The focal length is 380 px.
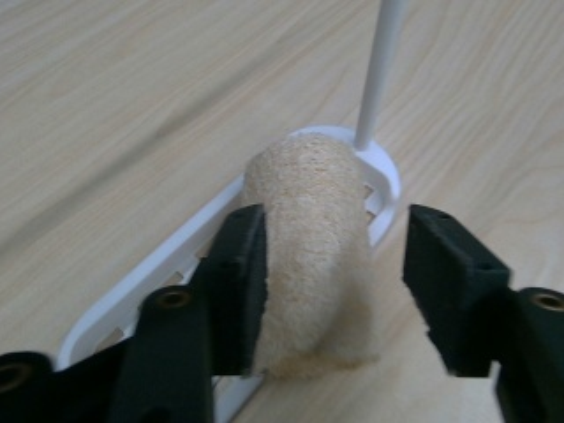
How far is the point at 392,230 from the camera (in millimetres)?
178

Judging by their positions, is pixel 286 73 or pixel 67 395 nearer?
pixel 67 395

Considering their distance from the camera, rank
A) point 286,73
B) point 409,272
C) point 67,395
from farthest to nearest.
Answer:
point 286,73, point 409,272, point 67,395

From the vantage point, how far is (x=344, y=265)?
0.406 feet

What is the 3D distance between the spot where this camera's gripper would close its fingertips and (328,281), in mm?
17

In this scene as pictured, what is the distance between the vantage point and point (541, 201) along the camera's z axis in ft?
0.603

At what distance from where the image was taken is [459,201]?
0.184 m

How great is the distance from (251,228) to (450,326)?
4.8 cm

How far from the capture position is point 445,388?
0.476ft

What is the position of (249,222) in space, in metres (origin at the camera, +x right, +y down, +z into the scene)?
(-0.007, 0.003, 0.090)

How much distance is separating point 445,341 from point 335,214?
5.8 centimetres

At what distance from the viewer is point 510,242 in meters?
0.174

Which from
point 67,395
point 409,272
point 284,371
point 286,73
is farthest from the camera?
point 286,73

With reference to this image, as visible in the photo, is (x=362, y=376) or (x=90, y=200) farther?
(x=90, y=200)

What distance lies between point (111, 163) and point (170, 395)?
0.568 feet

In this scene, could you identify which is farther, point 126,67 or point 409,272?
point 126,67

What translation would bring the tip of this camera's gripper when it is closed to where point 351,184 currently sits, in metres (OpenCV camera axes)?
(0.009, -0.017, 0.023)

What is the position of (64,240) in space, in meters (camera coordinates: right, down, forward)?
(-0.099, 0.013, 0.180)

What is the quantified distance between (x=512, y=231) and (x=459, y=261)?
0.417ft

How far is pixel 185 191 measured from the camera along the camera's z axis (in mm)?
191

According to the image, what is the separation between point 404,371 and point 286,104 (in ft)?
0.486

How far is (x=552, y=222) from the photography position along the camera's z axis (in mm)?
178

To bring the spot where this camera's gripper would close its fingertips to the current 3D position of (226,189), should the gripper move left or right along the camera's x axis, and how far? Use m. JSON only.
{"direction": "left", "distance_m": 0.041}

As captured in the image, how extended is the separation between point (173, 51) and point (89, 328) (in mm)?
169

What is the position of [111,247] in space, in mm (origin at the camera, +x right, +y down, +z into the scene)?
(-77, 16, 178)

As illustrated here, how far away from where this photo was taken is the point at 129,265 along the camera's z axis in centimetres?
17.4

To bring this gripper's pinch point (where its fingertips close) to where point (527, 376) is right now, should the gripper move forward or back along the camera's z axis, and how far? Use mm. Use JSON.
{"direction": "back", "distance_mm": 52}
